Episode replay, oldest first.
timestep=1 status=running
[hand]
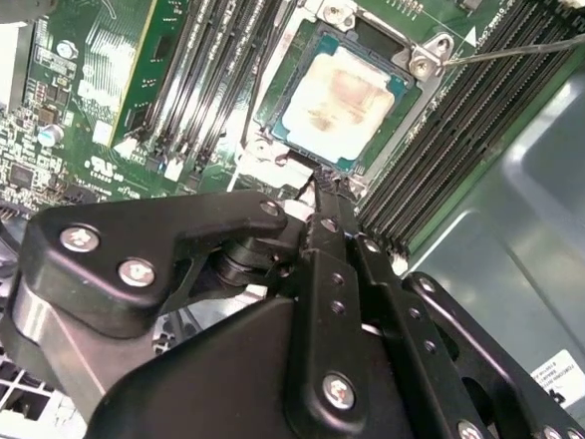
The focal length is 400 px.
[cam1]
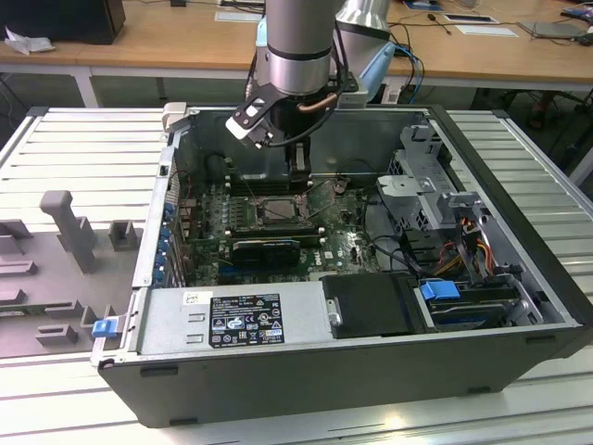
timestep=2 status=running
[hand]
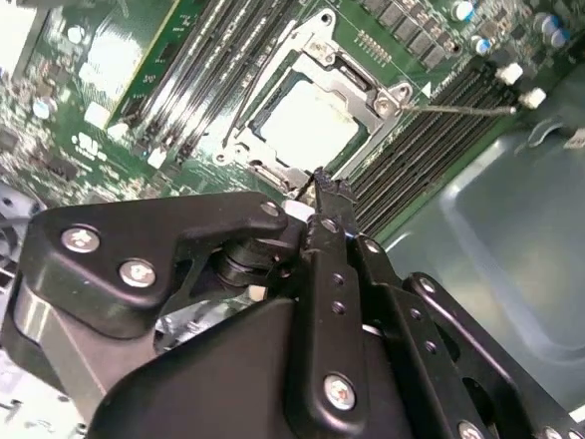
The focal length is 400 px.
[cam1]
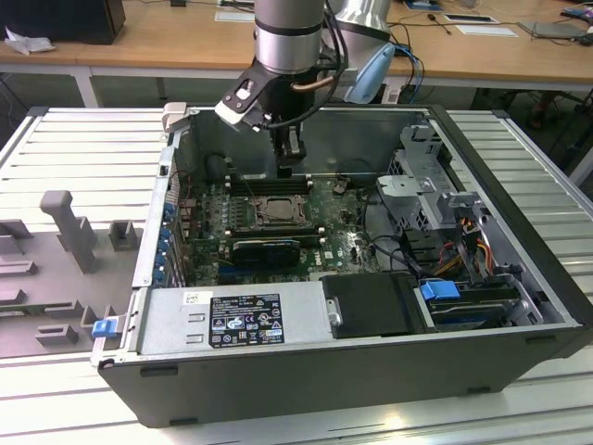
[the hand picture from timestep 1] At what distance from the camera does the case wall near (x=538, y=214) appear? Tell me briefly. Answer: 6.8 in.
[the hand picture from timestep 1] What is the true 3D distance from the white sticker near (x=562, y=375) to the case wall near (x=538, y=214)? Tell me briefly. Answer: Close to 2.8 in.
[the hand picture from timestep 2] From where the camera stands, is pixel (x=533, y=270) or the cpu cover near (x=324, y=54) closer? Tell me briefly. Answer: Pixel (x=533, y=270), by the look of it.
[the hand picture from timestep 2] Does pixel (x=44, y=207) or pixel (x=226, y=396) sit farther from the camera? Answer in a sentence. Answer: Pixel (x=44, y=207) sits farther back.
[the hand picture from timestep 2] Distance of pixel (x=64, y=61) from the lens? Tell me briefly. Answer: Looks like 8.0 in.
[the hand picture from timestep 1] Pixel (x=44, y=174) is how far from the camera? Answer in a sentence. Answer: It's about 8.4 in away.
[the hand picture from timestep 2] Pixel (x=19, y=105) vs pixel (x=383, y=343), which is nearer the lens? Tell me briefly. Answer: Looks like pixel (x=383, y=343).
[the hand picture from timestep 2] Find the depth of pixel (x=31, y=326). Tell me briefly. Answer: 2.8 in from the camera.
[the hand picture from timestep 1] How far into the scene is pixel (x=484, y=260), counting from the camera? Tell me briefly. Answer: About 7.5 in from the camera.
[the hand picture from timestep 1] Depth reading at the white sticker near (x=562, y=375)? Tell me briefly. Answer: Close to 5.3 in.
